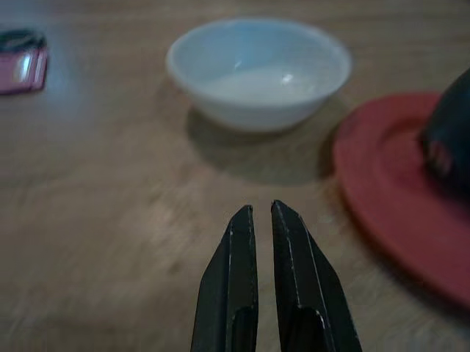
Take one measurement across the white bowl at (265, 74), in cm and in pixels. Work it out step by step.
True size ≈ 14.1 cm
Opposite edges: (170, 74), (349, 74)
Size in the image = 349 − 170 = 179 px
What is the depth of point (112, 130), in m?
0.26
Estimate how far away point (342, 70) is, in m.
0.25
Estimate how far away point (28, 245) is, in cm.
18.2
